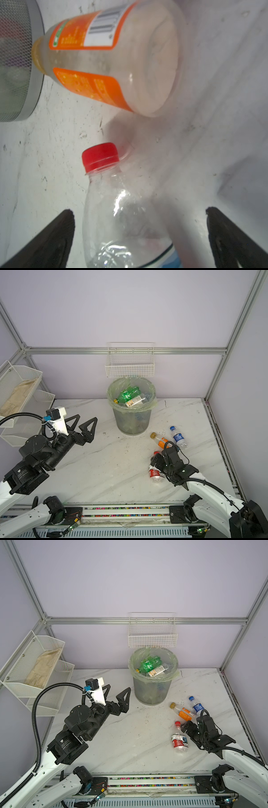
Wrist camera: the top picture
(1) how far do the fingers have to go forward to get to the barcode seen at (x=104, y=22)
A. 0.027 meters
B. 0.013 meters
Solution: A.
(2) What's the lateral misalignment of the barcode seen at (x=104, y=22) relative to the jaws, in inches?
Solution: 0.6 inches left
